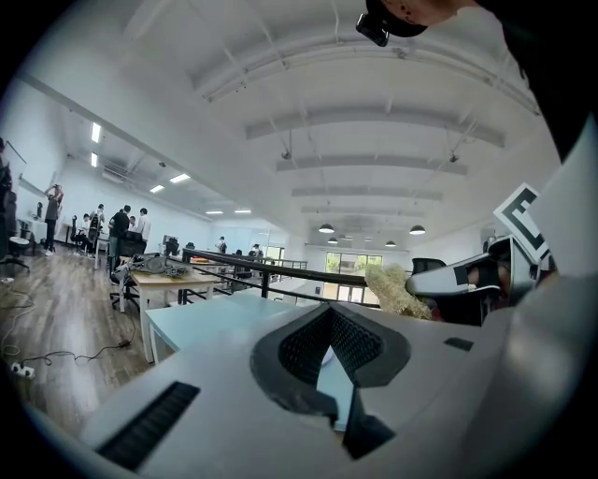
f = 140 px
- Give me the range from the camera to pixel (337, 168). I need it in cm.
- Somewhere near 389 cm.
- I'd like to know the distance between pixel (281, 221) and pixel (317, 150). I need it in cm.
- It's about 265 cm.
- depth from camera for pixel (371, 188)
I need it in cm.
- It's roughly 459 cm from the lens.
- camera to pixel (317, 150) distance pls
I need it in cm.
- It's 332 cm away.
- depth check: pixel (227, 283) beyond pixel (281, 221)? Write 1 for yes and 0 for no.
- 0
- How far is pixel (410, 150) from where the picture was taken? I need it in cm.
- I'd say 259 cm.
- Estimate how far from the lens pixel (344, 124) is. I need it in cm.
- The camera is 241 cm from pixel (344, 124).
